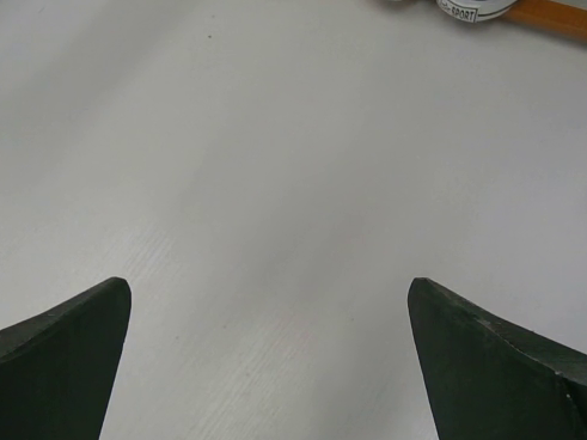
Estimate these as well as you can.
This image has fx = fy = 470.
1. Estimate how far the surface at [182, 95] lies from the surface at [440, 390] in the physical scene. Round it.
37 centimetres
2. In three-dimensional space, how far apart are the surface at [543, 304] and the surface at [444, 75]? Round it.
19 centimetres
3. How far is the surface at [48, 299] from the surface at [165, 346]? Round it.
11 centimetres
4. In this picture, how far from the camera is the surface at [48, 299]? Round it.
37 centimetres
5. Which is at less depth: the surface at [543, 304] or the surface at [182, 95]?
the surface at [543, 304]
6. What is the distance between the camera and the surface at [165, 346]? Round it.
34 centimetres
7. Camera distance of the surface at [440, 390]? Round it.
12 centimetres
8. In this photo, does the surface at [444, 75] lie less than 20 centimetres from the point the shot was taken from? Return a boolean.
false
